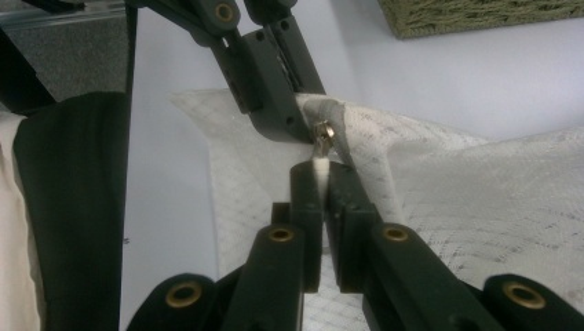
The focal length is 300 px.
How much farther into the scene does the surface at 39,177 lie than the surface at 170,272? Answer in millimetres.
Answer:
75
I'd like the distance from the camera to the surface at 203,178. Answer in millimetres.
Answer:
182
Less than 460 millimeters from the camera: is that where the surface at 508,46 is?
Answer:
yes
